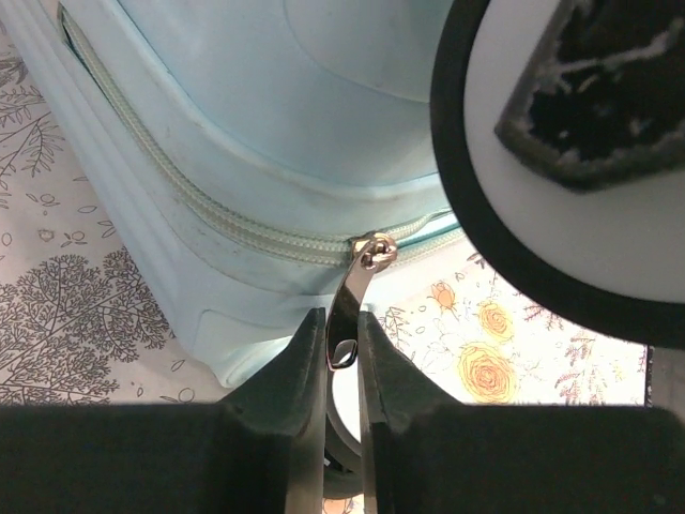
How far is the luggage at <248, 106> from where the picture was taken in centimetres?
9.3

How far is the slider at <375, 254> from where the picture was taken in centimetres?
12.0

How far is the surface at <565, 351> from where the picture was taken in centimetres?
30.2

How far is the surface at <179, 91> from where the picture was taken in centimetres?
9.9

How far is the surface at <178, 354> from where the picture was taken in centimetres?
21.5

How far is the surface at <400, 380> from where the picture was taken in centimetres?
8.7

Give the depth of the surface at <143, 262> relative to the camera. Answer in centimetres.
19.4

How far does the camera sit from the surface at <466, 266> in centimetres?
31.8

